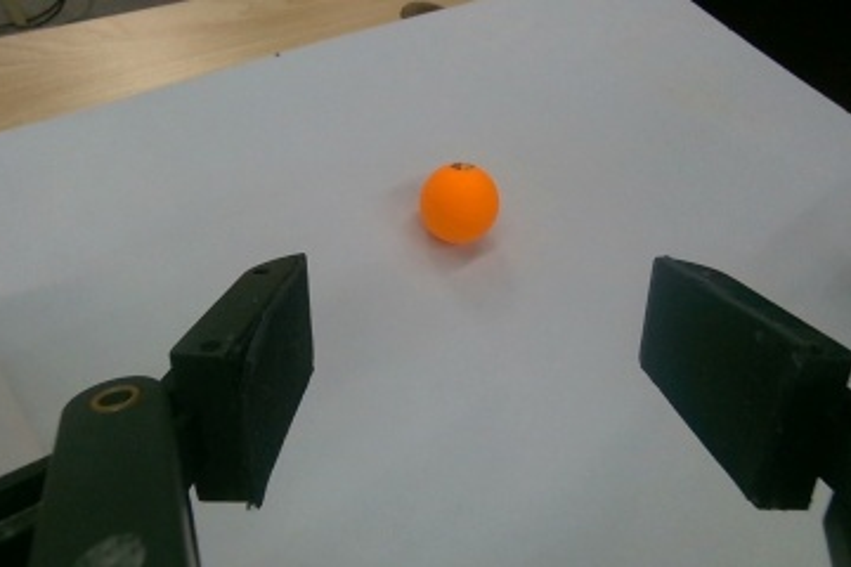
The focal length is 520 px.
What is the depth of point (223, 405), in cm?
6.9
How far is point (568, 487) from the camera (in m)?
0.216
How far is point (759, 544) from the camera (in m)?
0.220
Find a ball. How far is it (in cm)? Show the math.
Pixel: (462, 206)
Edge pixels: (448, 247), (469, 164)
Size in pixels = √((469 − 448)² + (247 − 164)²) = 86 px
Actual size ≈ 4.2 cm
Depth = focal length × actual size ÷ size in pixels = 520 × 4.2 ÷ 86 = 25.4 cm
